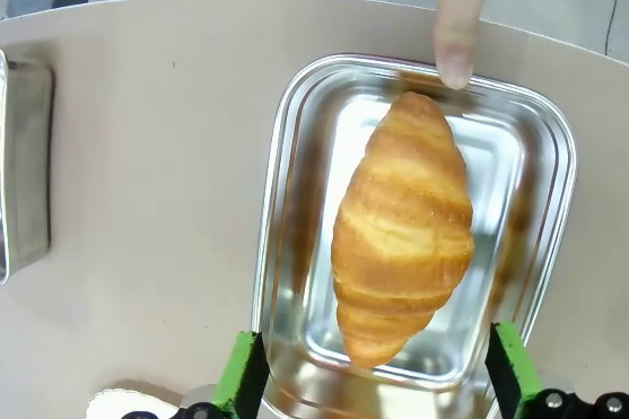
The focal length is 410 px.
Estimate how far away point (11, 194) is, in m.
0.220
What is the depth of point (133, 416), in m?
0.095
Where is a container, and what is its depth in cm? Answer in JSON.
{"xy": [543, 143], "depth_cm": 17.2}
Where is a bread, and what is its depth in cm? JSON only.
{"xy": [400, 232], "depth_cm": 17.8}
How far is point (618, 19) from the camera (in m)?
0.896
